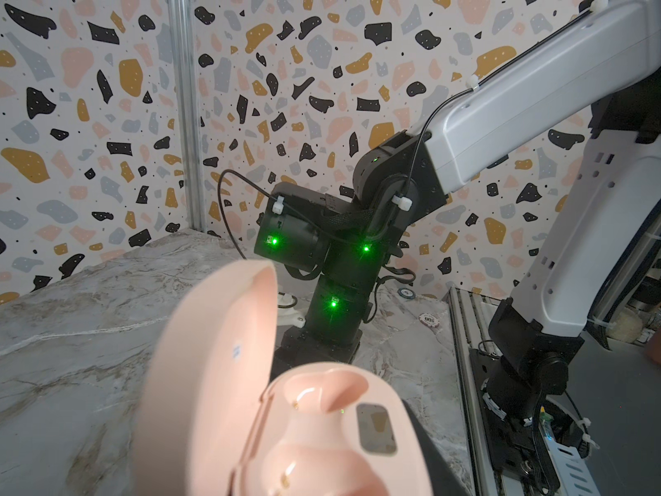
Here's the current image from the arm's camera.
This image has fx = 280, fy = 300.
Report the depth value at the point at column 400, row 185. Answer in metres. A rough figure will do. 0.22 m.
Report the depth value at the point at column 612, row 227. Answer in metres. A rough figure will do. 0.27 m.
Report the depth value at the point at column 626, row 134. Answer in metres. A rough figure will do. 0.25 m.
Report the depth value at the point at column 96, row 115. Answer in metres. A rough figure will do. 0.54 m.
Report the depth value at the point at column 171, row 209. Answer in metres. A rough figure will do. 0.75 m.
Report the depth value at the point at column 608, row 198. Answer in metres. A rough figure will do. 0.26 m.
